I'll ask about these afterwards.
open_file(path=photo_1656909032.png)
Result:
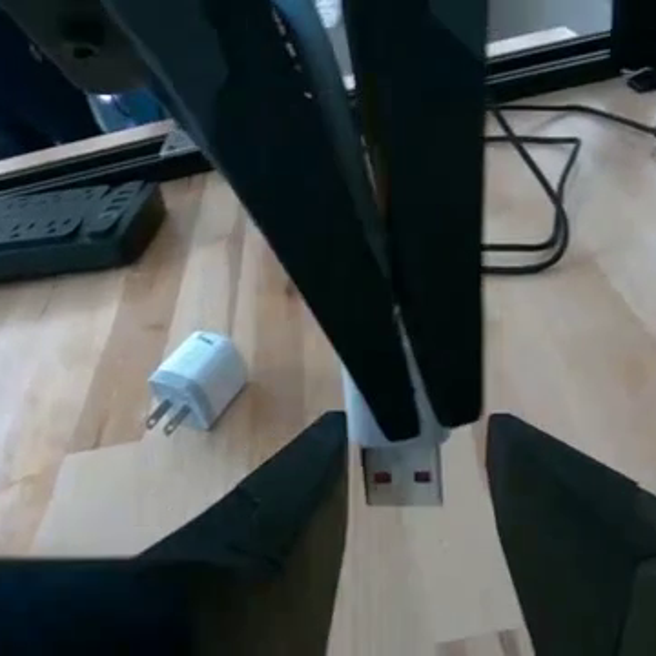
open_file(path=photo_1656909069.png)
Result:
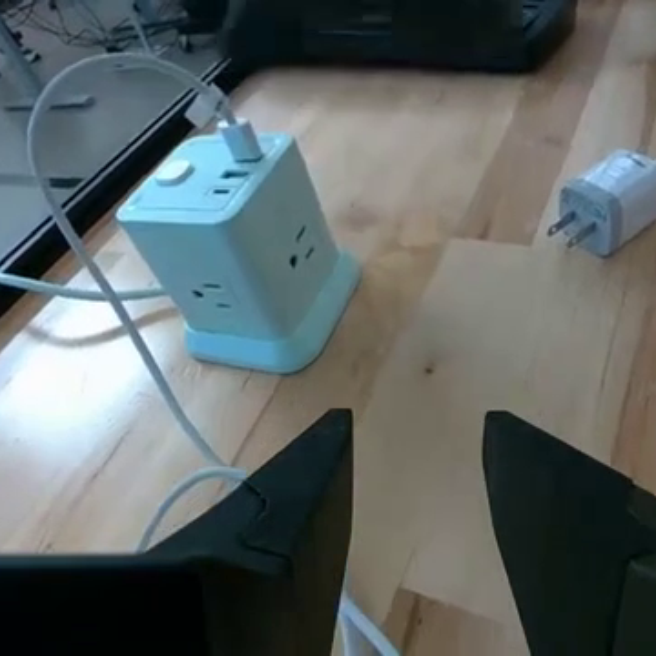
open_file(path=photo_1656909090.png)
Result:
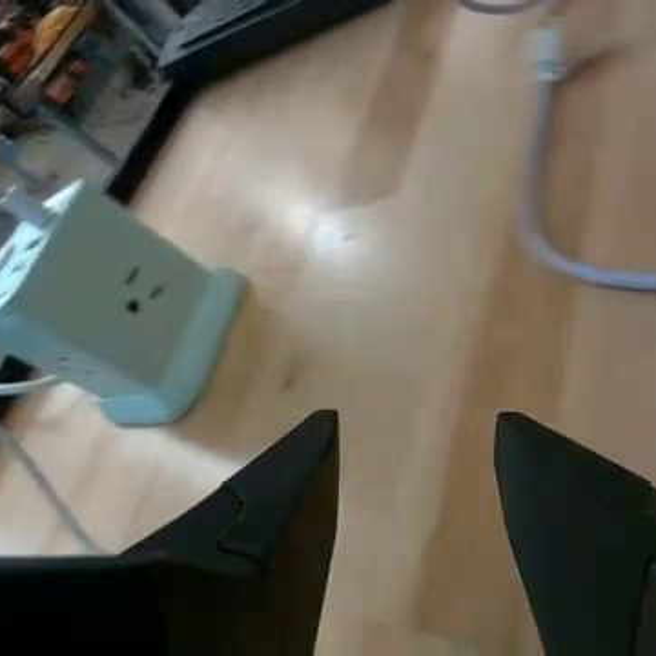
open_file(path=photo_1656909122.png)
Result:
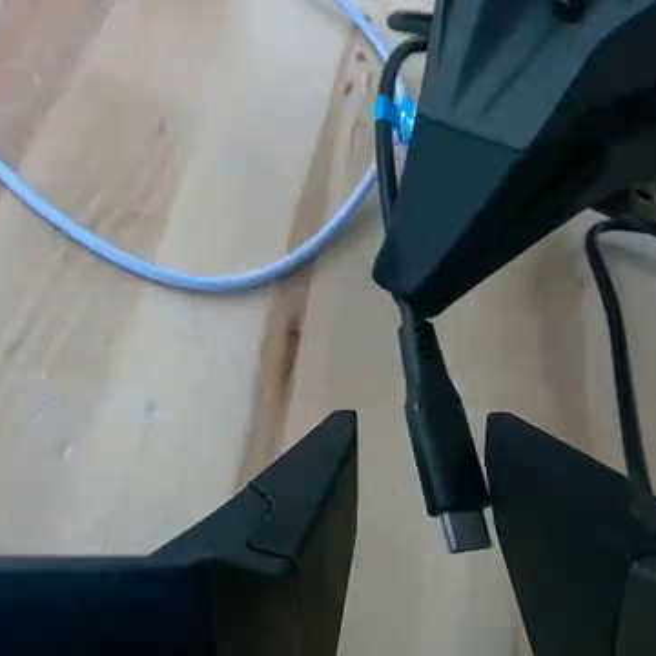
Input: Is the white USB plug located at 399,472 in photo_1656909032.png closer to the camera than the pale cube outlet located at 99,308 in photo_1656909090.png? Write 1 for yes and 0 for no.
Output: 1
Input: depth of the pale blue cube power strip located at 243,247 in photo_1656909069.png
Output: Approximately 24.3 cm.
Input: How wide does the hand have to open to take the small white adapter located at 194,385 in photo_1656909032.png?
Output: Approximately 4.1 cm.
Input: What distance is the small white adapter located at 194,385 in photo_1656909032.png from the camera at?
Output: Approximately 29.0 cm.
